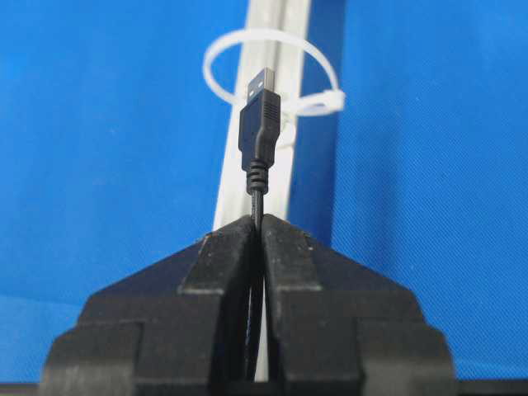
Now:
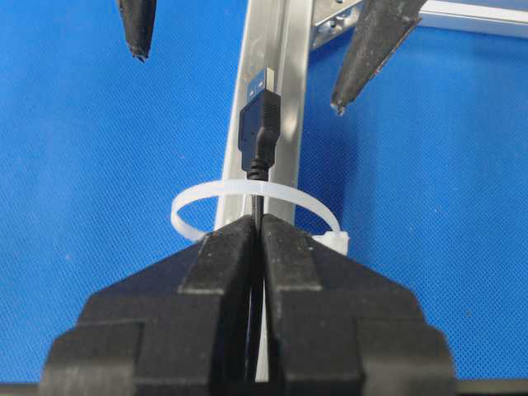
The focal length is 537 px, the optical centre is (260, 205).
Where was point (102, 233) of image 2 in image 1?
[140, 114]
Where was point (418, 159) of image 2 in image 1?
[403, 60]
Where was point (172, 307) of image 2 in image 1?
on the gripper
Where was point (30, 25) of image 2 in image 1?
out of view
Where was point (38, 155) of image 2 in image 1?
[84, 54]
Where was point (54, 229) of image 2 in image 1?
[100, 110]
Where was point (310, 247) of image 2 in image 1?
on the gripper
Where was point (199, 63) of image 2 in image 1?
out of view
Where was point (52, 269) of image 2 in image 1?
[100, 140]
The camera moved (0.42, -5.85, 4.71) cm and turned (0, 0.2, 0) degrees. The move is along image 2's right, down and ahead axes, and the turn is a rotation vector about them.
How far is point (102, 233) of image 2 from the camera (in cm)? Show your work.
Match in image 1: (140, 114)
Lens distortion: small
Without the rotation = (140, 114) rotated by (0, -0.2, 0) degrees = (138, 114)
Parallax in y = 114 - 233 = -119 px
Pixels from centre = 114 - 205 = -91 px
Depth = (focal length * move down - pixels from centre * move ahead) / parallax = (537 * (-5.85) - (-91) * 4.71) / (-119) = (-3141.45 - (-428.61)) / (-119) = -2712.84 / (-119) = 22.8 cm
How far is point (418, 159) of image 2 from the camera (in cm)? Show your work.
Match in image 1: (403, 60)
Lens distortion: small
Without the rotation = (403, 60) rotated by (0, -0.2, 0) degrees = (401, 60)
Parallax in y = 60 - 159 = -99 px
Pixels from centre = 60 - 205 = -145 px
Depth = (focal length * move down - pixels from centre * move ahead) / parallax = (537 * (-5.85) - (-145) * 4.71) / (-99) = (-3141.45 - (-682.95)) / (-99) = -2458.5 / (-99) = 24.8 cm
